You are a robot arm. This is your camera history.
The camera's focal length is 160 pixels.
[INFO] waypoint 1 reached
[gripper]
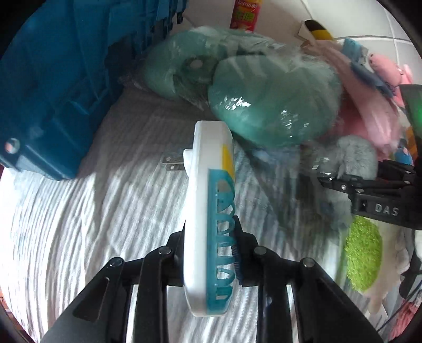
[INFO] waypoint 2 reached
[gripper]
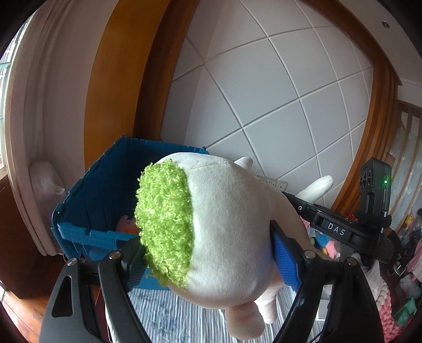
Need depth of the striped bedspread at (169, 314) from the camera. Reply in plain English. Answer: I'd estimate 33.3 centimeters.
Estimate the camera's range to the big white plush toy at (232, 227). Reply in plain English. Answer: Estimated at 8.9 centimeters.
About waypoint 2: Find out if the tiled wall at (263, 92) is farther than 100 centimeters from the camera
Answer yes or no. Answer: no
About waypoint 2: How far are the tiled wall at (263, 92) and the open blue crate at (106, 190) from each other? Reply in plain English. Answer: About 89.1 centimeters, straight-line.
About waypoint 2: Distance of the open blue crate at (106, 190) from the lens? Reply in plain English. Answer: 44.8 centimeters.
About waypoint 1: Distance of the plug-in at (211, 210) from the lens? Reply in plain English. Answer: About 7.3 centimeters from the camera.
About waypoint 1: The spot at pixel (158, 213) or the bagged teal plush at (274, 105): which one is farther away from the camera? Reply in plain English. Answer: It would be the spot at pixel (158, 213).
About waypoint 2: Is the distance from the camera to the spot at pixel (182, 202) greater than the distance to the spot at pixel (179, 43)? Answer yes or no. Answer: no
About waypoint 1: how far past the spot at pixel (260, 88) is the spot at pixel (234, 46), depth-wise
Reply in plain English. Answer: Something like 2.7 centimeters.
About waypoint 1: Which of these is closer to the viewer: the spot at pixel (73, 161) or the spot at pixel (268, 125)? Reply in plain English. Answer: The nearer one is the spot at pixel (268, 125).
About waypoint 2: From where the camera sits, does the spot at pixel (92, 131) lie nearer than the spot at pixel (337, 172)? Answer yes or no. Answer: yes
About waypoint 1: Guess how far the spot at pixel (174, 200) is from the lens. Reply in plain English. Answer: I'd say 15.5 centimeters.
